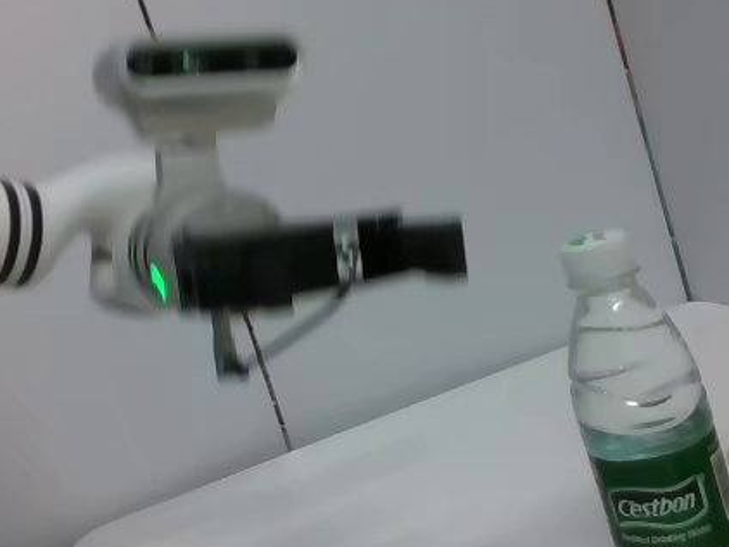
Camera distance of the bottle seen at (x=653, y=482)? Depth: 46.0 centimetres.
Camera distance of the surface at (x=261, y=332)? Depth: 90.6 centimetres.
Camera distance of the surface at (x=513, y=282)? Depth: 94.4 centimetres.
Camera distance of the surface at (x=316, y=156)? Depth: 89.0 centimetres.
